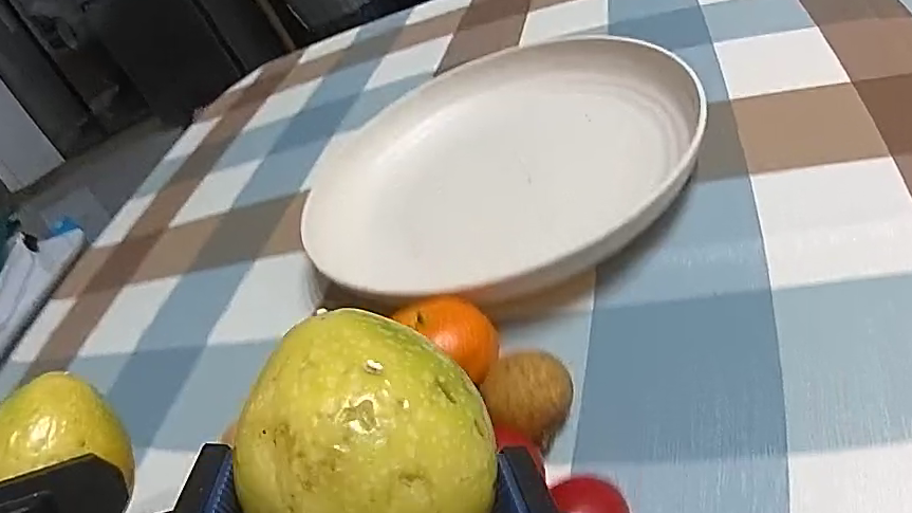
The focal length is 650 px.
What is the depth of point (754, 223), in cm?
21.0
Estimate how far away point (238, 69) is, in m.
2.415
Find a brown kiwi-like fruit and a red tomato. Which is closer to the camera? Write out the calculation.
Brown kiwi-like fruit: pixel (531, 390), depth ≈ 17.9 cm
Red tomato: pixel (583, 495), depth ≈ 14.4 cm
Comparison: 14.4 < 17.9
Closer: red tomato
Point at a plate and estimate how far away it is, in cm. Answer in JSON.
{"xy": [531, 161], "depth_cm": 30.1}
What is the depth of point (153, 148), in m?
2.723
